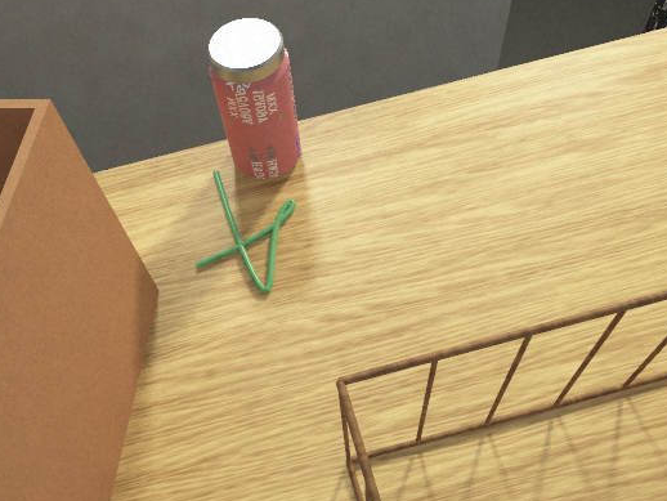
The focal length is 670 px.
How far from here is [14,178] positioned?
0.325 metres

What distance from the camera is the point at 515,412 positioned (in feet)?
1.544

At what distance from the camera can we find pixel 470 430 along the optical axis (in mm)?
466

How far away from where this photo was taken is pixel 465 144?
0.604 meters

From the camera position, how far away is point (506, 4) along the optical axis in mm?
1003

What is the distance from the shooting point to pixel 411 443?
46.1cm
